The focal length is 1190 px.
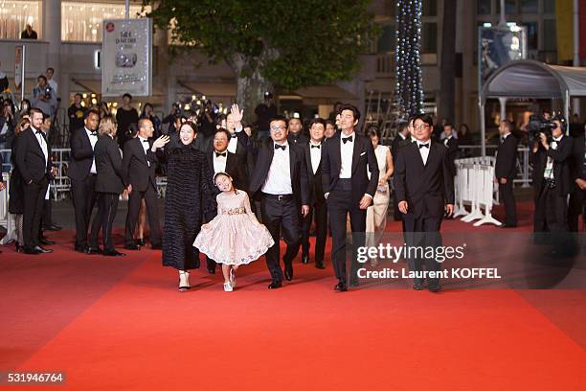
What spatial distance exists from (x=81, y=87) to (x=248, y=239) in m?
27.5

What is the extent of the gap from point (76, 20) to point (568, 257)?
2773 centimetres

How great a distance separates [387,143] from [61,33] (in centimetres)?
1457

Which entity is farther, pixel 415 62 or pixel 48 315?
pixel 415 62

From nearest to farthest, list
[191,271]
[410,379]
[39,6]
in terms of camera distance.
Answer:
[410,379], [191,271], [39,6]

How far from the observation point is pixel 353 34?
113 feet

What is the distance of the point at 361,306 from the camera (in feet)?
39.5

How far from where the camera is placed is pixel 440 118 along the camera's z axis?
1683 inches

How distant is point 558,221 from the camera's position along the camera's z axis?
57.9ft

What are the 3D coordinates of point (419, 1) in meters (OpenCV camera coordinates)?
(3.22, -4.91, 30.17)

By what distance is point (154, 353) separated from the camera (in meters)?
9.52

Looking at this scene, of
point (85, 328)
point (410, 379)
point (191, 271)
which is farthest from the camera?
point (191, 271)

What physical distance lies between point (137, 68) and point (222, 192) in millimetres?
14620

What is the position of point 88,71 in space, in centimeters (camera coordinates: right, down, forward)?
(-677, -411, 3944)

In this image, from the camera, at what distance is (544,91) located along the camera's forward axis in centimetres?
2414

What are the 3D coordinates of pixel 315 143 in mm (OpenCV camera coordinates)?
(293, -680, 15523)

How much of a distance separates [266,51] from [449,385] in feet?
84.9

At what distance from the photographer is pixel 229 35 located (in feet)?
107

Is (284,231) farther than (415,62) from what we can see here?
No

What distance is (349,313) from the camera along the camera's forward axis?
1155 centimetres

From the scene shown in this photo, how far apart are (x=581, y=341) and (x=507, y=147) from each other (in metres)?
11.3

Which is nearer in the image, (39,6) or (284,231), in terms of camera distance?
(284,231)

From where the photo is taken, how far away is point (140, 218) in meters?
17.8
